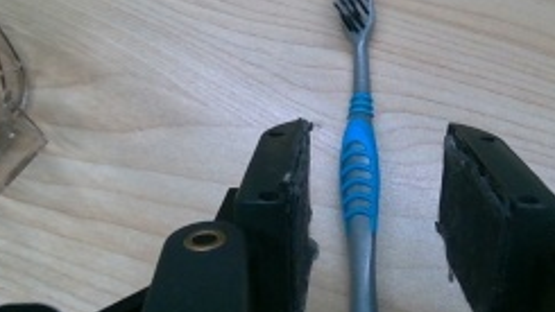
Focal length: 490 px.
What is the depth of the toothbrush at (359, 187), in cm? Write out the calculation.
Real span ≈ 1.2 cm
Opposite edges: (340, 188), (378, 187)
Span in pixels = √((378 − 340)² + (188 − 187)²) = 38 px
Distance = focal length × real span / span in pixels = 490 × 1.2 / 38 = 15.5 cm
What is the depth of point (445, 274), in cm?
15.2
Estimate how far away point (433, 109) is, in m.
0.177
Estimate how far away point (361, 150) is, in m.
0.157
